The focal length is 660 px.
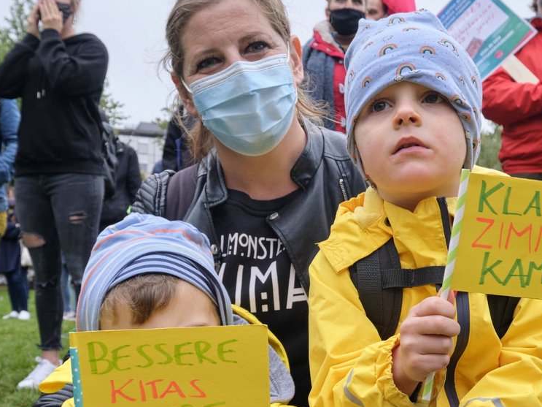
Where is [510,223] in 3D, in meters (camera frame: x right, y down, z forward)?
(0.43, 0.04, 1.23)

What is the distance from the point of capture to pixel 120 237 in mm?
1721

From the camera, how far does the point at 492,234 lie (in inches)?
48.1

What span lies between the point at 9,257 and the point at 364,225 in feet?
27.6

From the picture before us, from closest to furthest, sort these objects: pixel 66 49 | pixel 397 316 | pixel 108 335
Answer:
pixel 108 335
pixel 397 316
pixel 66 49

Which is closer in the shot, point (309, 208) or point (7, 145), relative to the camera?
point (309, 208)

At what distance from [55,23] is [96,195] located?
38.3 inches

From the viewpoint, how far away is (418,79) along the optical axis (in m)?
1.49

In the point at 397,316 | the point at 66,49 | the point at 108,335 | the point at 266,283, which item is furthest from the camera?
the point at 66,49

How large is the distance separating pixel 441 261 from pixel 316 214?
0.53 meters

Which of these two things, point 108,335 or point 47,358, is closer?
point 108,335

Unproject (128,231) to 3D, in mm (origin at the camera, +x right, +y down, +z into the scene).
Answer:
(-380, 76, 1729)

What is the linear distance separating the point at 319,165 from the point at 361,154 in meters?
0.46

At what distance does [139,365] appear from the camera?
45.3 inches

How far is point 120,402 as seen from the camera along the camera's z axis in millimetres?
1156

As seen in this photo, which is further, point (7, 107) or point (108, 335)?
point (7, 107)

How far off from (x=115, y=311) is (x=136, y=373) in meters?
0.41

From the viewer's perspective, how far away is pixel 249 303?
1.88 meters

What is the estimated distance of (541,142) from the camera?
3.40 metres

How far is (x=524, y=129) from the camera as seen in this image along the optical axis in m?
3.45

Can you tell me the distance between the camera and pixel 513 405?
1283 millimetres

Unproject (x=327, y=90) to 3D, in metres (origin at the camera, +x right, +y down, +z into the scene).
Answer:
(0.30, -0.61, 3.64)

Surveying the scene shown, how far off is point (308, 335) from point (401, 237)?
1.38 feet
